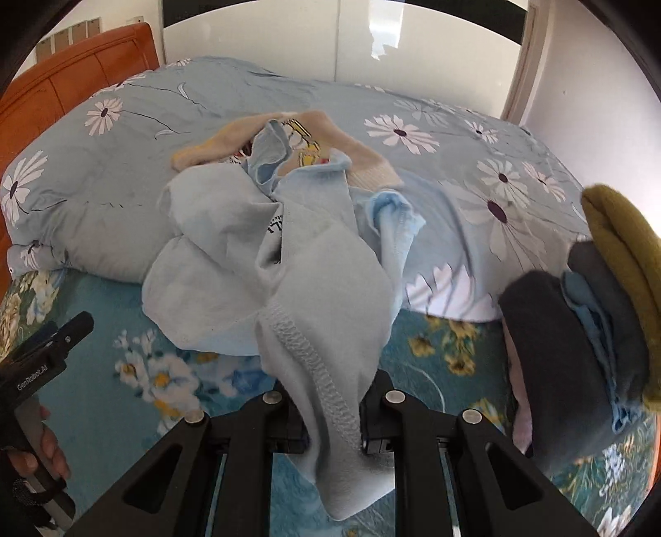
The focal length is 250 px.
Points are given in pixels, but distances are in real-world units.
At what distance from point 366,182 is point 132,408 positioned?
1.455ft

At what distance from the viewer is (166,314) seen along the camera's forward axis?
0.21 metres

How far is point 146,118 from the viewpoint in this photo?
504 mm

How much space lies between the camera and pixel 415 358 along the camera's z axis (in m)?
0.27

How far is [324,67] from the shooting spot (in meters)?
0.98

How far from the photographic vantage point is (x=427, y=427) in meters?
0.06

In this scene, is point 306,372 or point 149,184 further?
point 149,184

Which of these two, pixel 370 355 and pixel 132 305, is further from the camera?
pixel 132 305

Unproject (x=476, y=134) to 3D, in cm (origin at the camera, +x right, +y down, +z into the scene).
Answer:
(46.9, -47.7, 60.8)

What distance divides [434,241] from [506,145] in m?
0.68

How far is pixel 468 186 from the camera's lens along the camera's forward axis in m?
0.41

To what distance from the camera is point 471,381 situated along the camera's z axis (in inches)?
9.67

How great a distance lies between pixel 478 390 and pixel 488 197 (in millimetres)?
311

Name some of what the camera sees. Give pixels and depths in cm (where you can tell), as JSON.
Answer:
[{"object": "teal floral bedspread", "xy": [124, 331], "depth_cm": 27.3}, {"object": "orange wooden headboard", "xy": [74, 74]}, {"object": "beige printed garment", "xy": [293, 135]}, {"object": "crumpled light blue garment", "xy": [265, 269]}]

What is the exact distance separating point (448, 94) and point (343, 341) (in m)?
1.55

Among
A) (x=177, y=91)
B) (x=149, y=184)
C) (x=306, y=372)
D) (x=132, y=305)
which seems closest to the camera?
(x=306, y=372)

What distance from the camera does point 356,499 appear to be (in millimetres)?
70

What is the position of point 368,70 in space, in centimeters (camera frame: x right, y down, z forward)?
(20.4, -112.6, 97.2)
